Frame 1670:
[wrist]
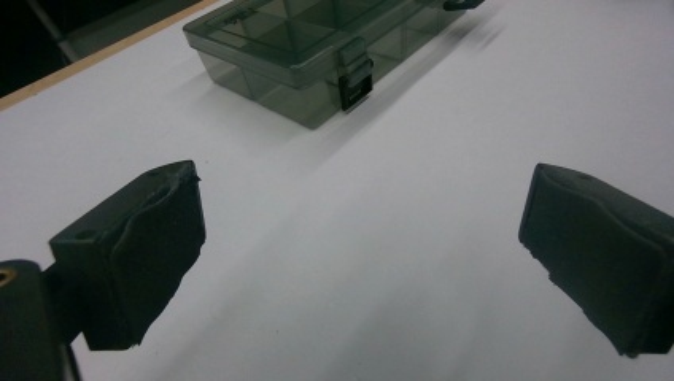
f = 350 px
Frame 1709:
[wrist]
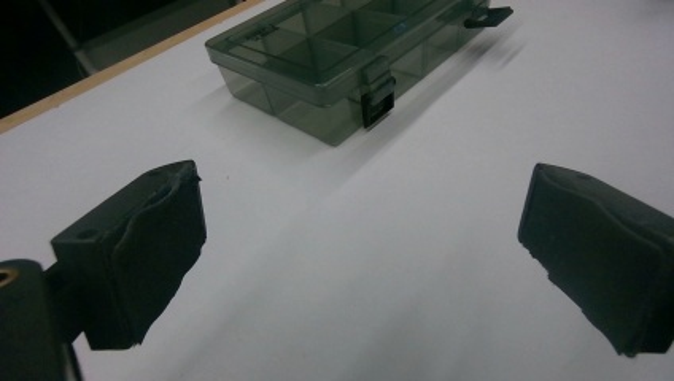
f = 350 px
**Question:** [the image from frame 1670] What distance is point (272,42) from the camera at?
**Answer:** About 223 millimeters.

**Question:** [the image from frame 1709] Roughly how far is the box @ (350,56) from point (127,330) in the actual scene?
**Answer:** roughly 185 millimeters

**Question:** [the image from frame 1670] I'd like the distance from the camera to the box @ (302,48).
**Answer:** It's about 204 millimeters away.

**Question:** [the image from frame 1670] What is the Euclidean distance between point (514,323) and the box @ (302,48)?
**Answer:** Estimated: 176 millimeters.

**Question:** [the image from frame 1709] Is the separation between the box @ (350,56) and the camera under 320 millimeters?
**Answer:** yep

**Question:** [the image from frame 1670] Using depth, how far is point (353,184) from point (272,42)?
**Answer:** The distance is about 112 millimeters.

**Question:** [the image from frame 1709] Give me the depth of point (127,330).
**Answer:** 66 millimeters.

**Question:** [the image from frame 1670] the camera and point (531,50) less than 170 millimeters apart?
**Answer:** nope

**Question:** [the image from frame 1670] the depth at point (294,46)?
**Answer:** Roughly 209 millimeters.

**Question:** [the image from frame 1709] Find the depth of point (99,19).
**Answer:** Maybe 1432 millimeters.

